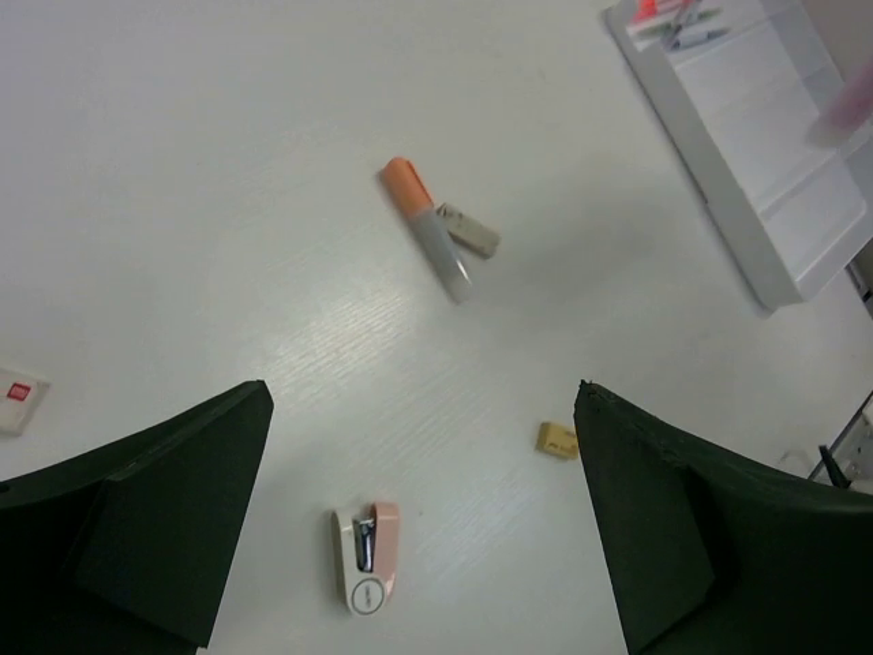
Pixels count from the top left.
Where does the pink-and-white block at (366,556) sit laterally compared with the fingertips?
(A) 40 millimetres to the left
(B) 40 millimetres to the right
(A) 40 millimetres to the left
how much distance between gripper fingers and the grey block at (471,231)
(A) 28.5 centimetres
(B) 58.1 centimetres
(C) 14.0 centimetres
(A) 28.5 centimetres
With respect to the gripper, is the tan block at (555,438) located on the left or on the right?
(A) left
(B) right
(B) right
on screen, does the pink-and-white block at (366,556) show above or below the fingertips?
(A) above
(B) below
(B) below
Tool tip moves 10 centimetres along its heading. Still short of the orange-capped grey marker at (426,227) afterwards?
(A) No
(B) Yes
(B) Yes
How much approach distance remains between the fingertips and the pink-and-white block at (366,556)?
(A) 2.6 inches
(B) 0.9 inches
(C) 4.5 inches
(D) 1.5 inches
(B) 0.9 inches
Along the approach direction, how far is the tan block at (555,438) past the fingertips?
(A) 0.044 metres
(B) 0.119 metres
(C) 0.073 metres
(B) 0.119 metres
